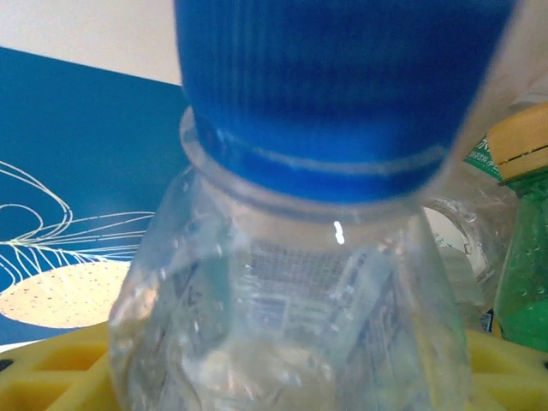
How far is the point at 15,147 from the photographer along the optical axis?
0.684 feet

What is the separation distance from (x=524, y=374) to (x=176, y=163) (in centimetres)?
24.0

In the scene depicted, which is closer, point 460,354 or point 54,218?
point 460,354

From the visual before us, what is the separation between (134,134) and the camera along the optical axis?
227 millimetres

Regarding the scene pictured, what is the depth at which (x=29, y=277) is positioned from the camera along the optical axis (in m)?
0.322

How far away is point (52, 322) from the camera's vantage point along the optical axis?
0.408 meters

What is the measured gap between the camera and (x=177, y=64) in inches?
7.70

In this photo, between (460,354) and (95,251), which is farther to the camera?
(95,251)

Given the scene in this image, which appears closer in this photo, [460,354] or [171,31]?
[460,354]

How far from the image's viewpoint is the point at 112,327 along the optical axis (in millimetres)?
78

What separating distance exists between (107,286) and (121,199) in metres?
0.156

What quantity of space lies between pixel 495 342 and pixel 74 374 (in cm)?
8.5

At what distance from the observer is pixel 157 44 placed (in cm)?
18.4

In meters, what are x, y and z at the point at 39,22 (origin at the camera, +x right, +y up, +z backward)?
(-0.111, 0.088, -0.160)

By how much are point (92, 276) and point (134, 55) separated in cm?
25.7

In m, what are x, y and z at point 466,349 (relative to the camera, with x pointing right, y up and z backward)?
(0.041, -0.031, -0.071)

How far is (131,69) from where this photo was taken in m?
0.190

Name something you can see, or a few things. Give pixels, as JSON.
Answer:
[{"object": "clear bottle", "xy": [292, 282]}, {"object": "green bottle", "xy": [527, 282]}]
